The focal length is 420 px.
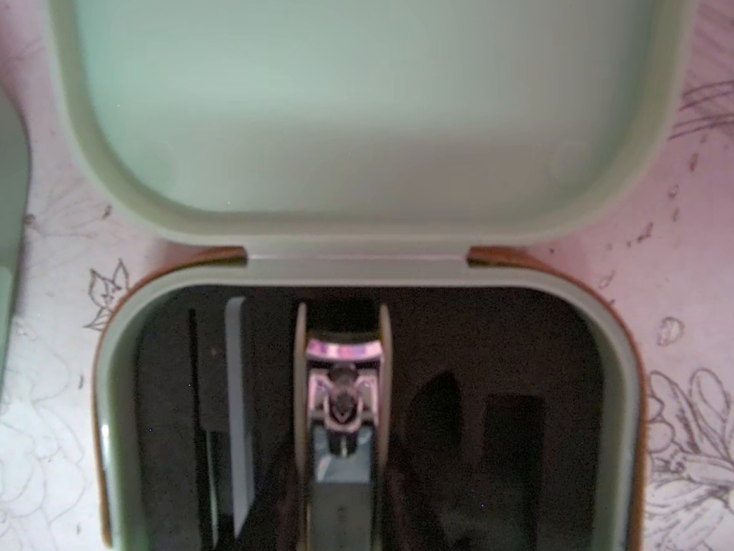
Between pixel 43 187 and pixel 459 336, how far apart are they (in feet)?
0.340

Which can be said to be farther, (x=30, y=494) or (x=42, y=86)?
(x=30, y=494)

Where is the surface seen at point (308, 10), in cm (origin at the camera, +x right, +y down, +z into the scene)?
(-1.1, -4.5, 7.3)

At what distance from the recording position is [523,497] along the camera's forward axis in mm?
109

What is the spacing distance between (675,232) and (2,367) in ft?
0.545

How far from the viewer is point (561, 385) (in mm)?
102

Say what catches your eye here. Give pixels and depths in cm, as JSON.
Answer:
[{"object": "grey nail clipper", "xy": [337, 382], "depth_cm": 8.6}, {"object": "open case", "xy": [117, 448], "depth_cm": 9.5}]

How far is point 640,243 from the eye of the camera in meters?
0.100

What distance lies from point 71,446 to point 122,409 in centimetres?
3.3

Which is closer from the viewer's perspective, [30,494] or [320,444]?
[320,444]

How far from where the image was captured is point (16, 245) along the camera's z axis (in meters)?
0.096

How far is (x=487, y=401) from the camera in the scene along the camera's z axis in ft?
0.336

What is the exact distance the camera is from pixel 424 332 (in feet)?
0.321

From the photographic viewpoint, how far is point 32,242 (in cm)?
9.8

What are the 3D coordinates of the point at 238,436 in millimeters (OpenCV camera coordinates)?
(-29, 33, 98)

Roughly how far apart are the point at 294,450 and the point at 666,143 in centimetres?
10.1

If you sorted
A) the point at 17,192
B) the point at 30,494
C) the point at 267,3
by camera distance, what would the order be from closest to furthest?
the point at 267,3 → the point at 17,192 → the point at 30,494

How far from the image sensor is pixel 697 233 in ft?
0.325
